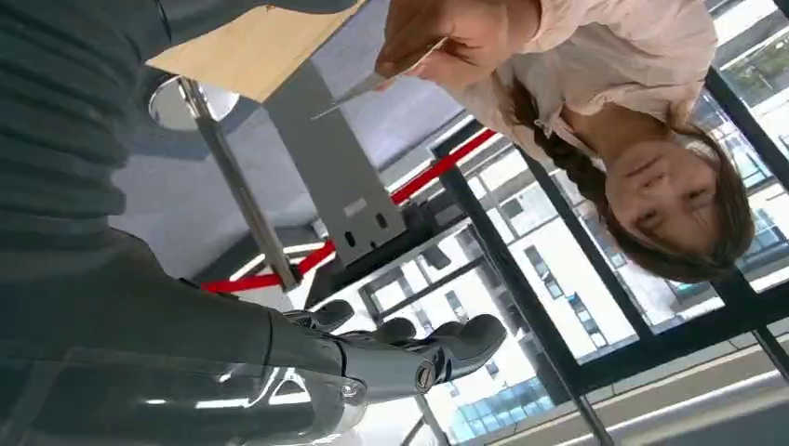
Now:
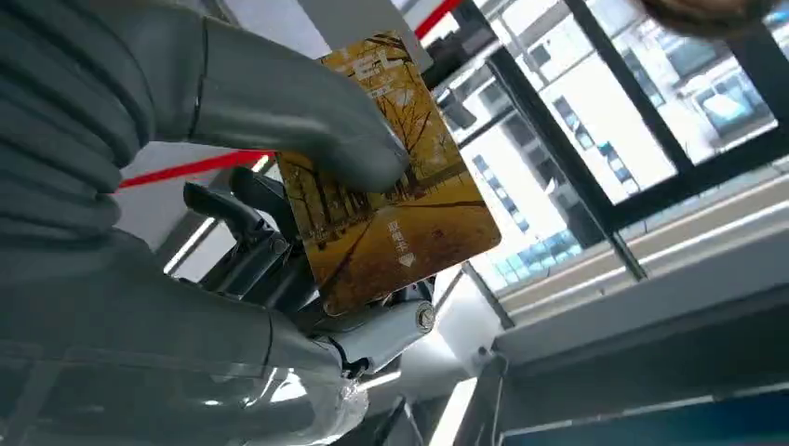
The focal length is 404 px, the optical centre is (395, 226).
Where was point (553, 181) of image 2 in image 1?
[521, 327]
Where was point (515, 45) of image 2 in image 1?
[489, 199]
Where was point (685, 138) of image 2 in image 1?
[643, 303]
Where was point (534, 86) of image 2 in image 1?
[504, 240]
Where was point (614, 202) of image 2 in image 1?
[579, 362]
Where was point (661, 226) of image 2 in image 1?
[630, 385]
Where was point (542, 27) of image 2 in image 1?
[515, 186]
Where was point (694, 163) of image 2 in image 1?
[653, 330]
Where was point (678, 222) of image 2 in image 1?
[646, 383]
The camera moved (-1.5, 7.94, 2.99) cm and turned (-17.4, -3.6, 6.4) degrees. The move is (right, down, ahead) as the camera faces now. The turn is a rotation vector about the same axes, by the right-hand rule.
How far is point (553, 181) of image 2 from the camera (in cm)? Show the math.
Match in image 1: (521, 327)
Lens distortion: small
Without the rotation = (521, 327) rotated by (17.4, 3.6, -6.4) degrees = (550, 187)
Shift in y = 187 − 181 = 6 px, too small to triangulate
Estimated depth ≈ 357.6 cm
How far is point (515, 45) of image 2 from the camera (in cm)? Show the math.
Match in image 1: (489, 199)
Lens distortion: small
Without the rotation = (489, 199) rotated by (17.4, 3.6, -6.4) degrees = (513, 54)
Shift in y = 54 − 45 = 9 px, too small to triangulate
Estimated depth ≈ 320.5 cm
